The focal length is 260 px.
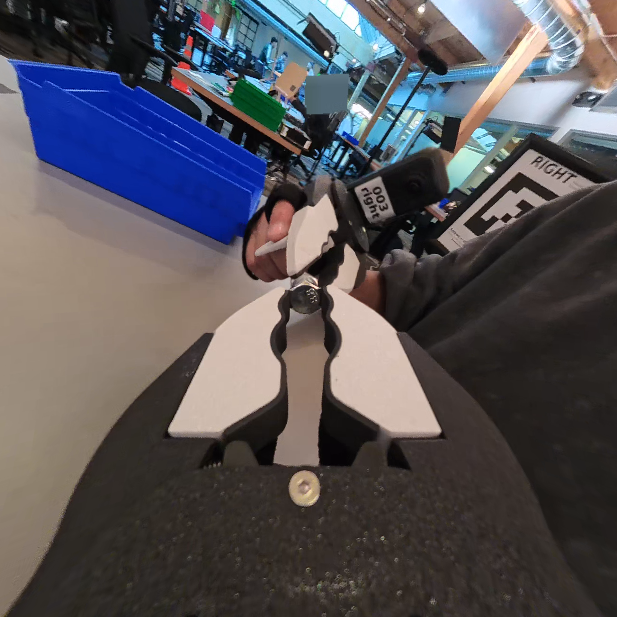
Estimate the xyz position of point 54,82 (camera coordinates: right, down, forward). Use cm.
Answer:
(-33.0, -29.4, 33.7)

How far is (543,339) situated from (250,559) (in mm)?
329

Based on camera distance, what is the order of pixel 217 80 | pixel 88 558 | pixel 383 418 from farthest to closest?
pixel 217 80 > pixel 383 418 > pixel 88 558

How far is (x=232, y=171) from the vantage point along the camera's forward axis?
0.53m

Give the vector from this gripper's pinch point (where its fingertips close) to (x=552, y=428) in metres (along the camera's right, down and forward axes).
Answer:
(0.214, 0.114, 0.083)

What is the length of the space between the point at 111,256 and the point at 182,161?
0.15 metres

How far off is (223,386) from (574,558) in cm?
28.2

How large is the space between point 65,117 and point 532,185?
0.84m

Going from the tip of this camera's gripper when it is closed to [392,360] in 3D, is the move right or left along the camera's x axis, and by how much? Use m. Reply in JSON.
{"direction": "right", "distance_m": 0.028}

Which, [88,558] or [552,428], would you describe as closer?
[88,558]

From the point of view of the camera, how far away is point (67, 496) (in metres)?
0.15

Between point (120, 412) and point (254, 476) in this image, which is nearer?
point (254, 476)

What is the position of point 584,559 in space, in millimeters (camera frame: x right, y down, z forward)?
(189, 172, 177)

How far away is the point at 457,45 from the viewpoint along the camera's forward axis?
175.94 inches

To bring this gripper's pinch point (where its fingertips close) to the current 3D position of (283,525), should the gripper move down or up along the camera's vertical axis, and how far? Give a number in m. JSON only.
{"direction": "down", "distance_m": 0.047}

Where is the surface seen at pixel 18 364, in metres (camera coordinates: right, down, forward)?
(-0.209, 0.040, 0.186)

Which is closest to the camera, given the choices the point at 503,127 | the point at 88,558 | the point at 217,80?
the point at 88,558

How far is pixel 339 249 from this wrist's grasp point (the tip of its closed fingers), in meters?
0.08

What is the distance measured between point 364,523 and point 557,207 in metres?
0.44

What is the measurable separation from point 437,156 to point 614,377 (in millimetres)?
233

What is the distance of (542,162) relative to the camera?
0.57 meters

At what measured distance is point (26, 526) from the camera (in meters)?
0.14

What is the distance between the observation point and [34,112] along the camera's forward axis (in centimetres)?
30.9

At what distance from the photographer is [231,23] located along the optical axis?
499.4 cm

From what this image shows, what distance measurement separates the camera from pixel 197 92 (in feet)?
4.55

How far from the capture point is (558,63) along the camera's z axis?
2.97 metres
